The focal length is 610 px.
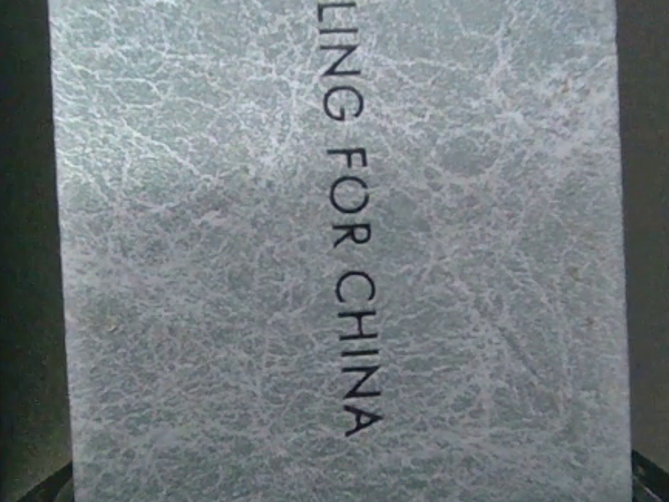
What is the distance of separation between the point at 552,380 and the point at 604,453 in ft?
0.033

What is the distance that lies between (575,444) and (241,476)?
3.7 centimetres

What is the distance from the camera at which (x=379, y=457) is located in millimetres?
66

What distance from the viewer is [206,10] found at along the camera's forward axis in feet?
0.221

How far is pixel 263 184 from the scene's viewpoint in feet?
0.219

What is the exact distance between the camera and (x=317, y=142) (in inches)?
2.64

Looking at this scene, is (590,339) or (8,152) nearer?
(590,339)

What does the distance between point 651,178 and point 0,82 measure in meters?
0.137

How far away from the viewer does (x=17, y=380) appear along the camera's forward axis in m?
0.122

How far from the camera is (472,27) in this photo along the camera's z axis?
0.068 meters

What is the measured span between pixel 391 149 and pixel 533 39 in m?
0.020

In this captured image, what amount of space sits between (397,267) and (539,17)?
0.107 feet

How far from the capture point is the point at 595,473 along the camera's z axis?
6.6 cm

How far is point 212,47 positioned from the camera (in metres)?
0.067

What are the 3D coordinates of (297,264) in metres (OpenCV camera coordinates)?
(-0.004, 0.002, 0.067)

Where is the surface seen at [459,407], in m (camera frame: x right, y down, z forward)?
(0.014, 0.017, 0.066)

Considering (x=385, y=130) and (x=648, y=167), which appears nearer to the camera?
(x=385, y=130)

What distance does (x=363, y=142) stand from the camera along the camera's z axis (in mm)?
67

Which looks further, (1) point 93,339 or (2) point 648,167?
(2) point 648,167

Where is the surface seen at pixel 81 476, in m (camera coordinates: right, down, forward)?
(-0.028, 0.025, 0.065)
